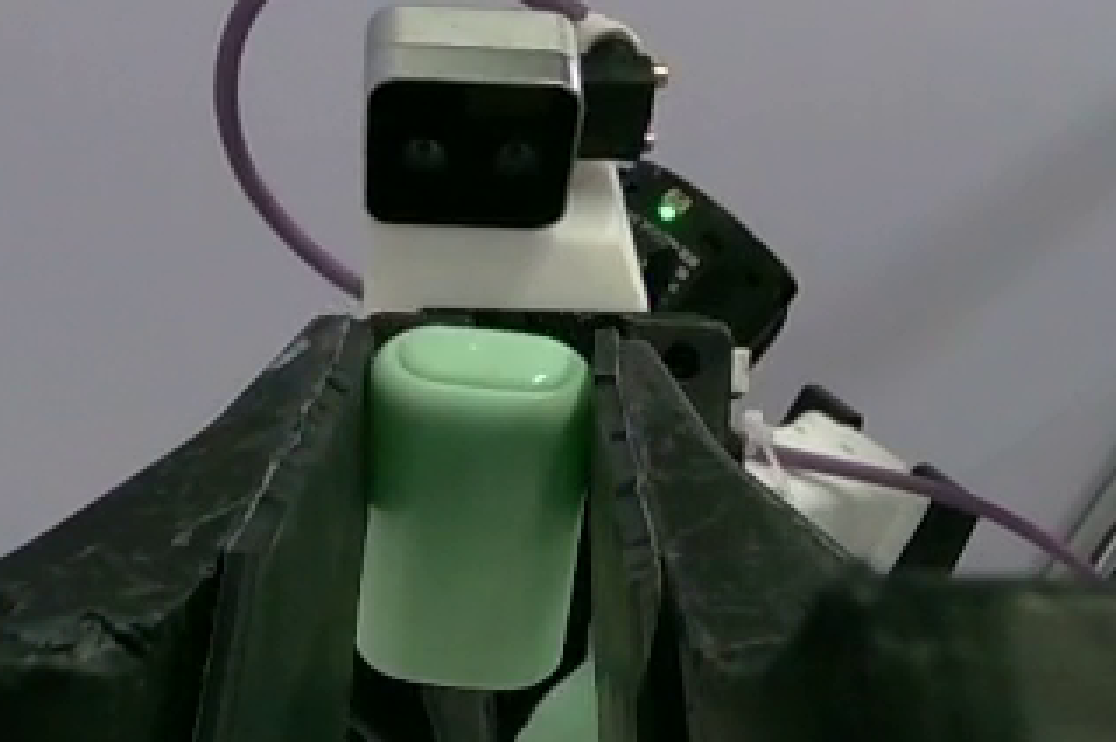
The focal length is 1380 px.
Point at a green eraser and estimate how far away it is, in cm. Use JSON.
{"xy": [477, 414], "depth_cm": 12.5}
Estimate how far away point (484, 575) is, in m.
0.131
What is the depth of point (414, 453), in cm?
12.7
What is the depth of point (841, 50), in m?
0.771
